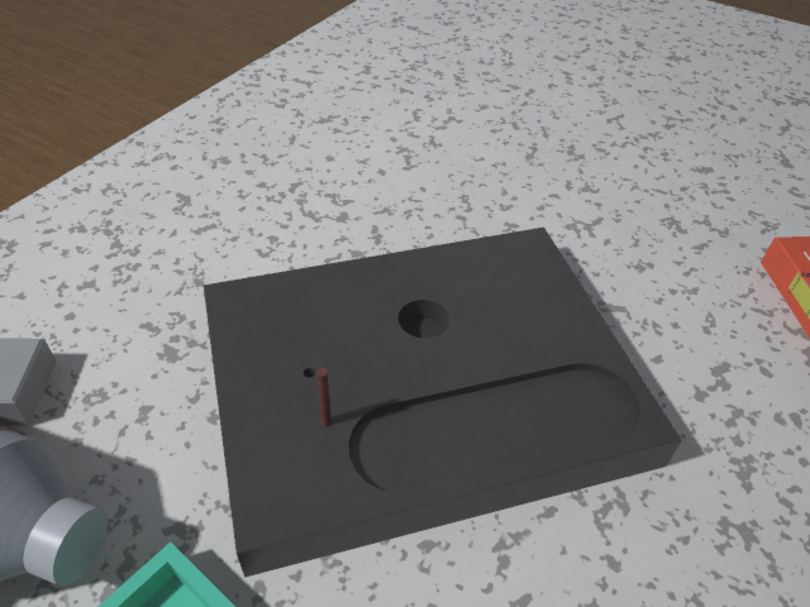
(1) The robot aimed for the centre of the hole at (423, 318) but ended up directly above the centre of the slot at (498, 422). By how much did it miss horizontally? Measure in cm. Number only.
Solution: 7.2
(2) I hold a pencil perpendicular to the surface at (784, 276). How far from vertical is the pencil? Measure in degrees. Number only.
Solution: 90
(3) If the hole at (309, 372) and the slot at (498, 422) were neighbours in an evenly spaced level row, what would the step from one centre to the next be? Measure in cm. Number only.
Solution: 9.4
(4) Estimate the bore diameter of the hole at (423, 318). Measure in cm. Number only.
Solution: 2.7
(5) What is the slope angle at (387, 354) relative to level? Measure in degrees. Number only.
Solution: 0
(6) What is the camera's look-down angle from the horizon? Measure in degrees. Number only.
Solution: 47
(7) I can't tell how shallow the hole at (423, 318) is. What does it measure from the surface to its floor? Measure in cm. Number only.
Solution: 1.5
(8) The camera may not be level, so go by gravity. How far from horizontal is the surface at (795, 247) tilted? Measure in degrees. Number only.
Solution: 0
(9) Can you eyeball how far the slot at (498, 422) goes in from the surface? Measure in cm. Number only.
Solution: 0.6
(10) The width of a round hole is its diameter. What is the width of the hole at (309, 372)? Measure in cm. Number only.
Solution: 0.6
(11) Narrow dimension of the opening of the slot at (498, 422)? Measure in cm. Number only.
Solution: 4.6
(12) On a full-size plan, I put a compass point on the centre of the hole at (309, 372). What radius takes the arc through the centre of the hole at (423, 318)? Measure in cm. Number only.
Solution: 6.8
